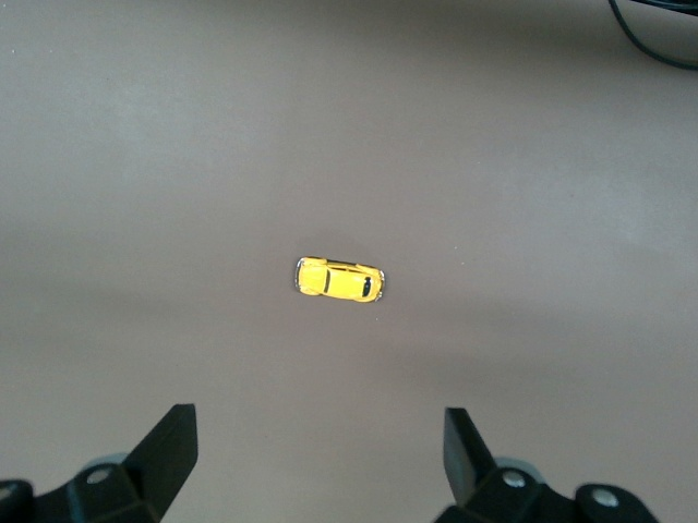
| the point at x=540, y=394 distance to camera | 579 millimetres |
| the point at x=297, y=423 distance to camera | 575 millimetres |
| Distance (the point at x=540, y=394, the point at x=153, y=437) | 570 millimetres |
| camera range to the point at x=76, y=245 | 531 millimetres |
